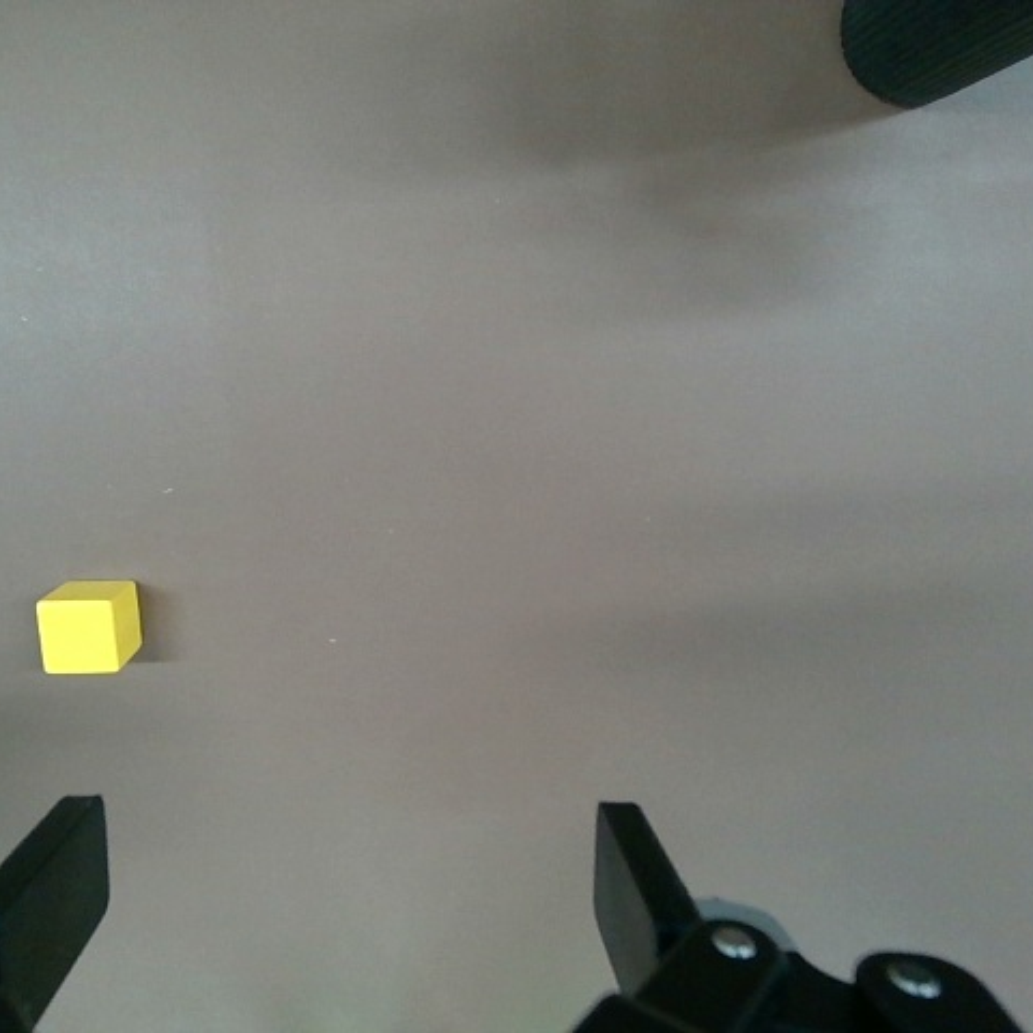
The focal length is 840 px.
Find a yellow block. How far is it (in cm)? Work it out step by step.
Position in the image: (89, 629)
Edges: (38, 630), (141, 625)
Apparent size = √((141 − 38)² + (630 − 625)²) = 103 px
Real size ≈ 6.6 cm
Distance from the camera = focal length × real size ÷ apparent size = 840 × 6.6 ÷ 103 = 53.8 cm
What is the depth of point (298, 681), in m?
0.588
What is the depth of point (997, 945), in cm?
62.5
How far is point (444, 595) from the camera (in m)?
0.574
